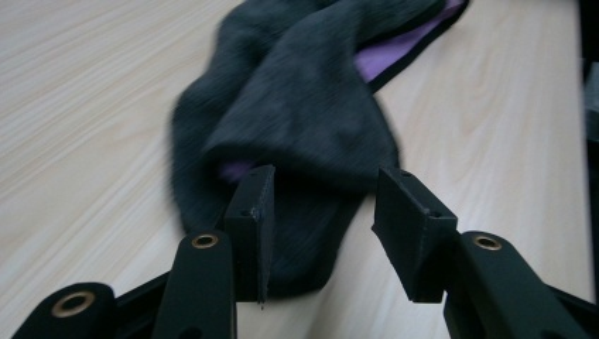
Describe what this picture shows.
A black two-fingered gripper is over a light wood-grain surface, with a crumpled dark grey cloth with purple showing on its underside lying in front of it.

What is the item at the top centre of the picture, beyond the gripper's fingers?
A dark grey cloth

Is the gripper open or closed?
The gripper is open.

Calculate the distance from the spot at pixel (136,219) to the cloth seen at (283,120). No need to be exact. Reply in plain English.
Just about 9 centimetres.

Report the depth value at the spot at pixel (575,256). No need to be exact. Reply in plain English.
About 15 centimetres from the camera.

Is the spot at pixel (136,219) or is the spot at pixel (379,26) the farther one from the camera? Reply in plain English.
The spot at pixel (379,26) is the more distant one.

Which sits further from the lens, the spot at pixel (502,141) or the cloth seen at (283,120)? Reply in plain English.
I think the spot at pixel (502,141).

